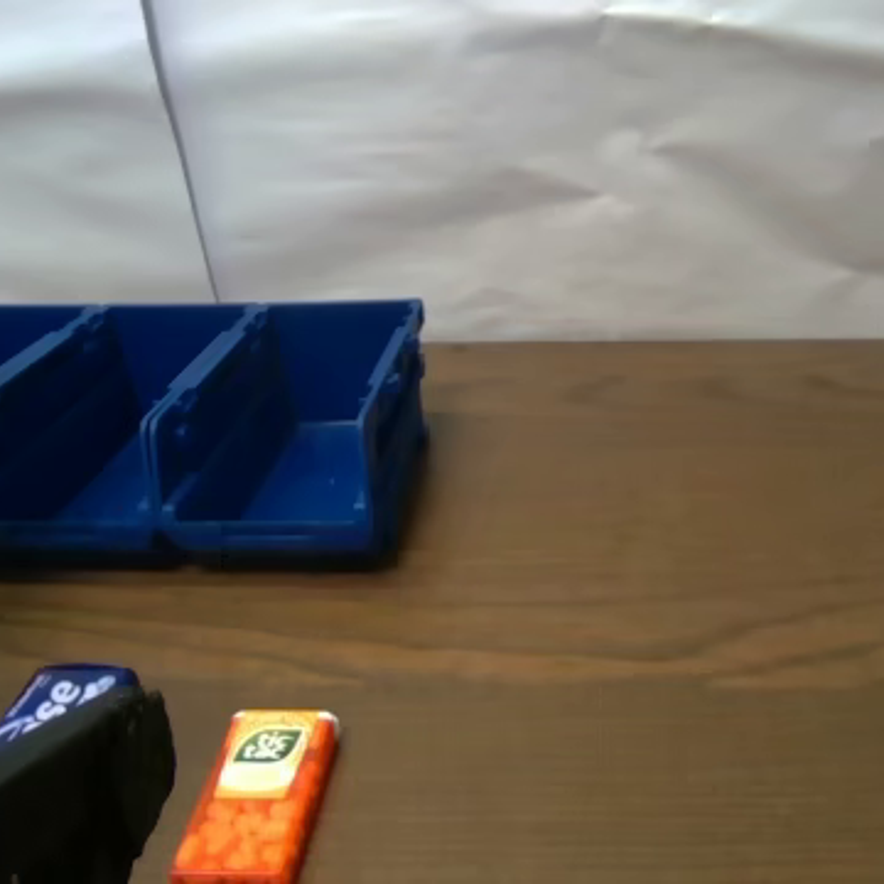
Operator: Compared with the jaws, is the orange packet at pixel (251, 821) on the left or the right? Return JSON.
Robot: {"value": "left"}
Operator: What's the distance between the gripper's fingertips and the blue tray at pixel (202, 428)? Report lengths in millimeters. No need to be exact. Return JSON.
Robot: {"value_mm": 338}
Operator: How far off is the orange packet at pixel (251, 821) from whoever took this picture? Report lengths in millimeters. No need to be exact. Return JSON.
Robot: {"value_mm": 257}
